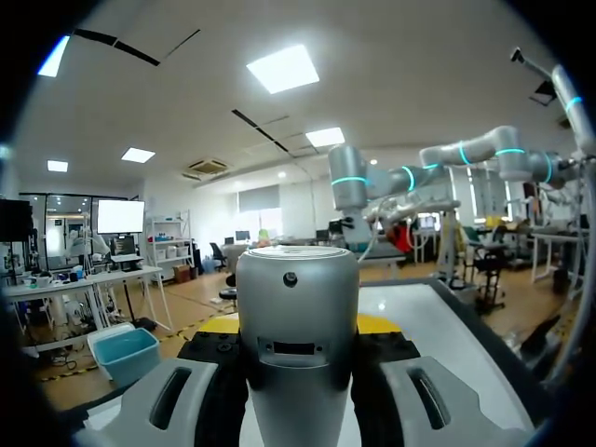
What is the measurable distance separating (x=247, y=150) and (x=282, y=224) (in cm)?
229.8

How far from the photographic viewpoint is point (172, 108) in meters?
1.703

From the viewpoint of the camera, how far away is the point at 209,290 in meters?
3.337

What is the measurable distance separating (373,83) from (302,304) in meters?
2.547

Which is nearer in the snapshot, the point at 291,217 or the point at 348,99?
the point at 348,99

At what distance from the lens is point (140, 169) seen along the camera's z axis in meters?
3.071

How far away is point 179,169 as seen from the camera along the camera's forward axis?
3741 millimetres

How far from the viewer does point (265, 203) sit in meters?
5.323

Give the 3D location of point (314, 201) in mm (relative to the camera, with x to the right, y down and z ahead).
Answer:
(303, -744, 5054)

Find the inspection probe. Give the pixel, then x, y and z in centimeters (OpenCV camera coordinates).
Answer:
(298,335), at (-0.2, 3.9, 6.5)

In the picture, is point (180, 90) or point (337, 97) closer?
point (180, 90)

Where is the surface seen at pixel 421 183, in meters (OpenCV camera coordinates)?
(0.479, -0.188, 0.678)

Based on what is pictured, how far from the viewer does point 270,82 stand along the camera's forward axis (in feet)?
5.371

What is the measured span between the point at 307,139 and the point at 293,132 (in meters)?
0.382

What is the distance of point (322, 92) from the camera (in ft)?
6.447

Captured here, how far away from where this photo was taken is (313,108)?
2.322 m

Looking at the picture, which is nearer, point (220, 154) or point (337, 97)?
point (337, 97)

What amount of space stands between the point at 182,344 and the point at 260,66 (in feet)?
9.079
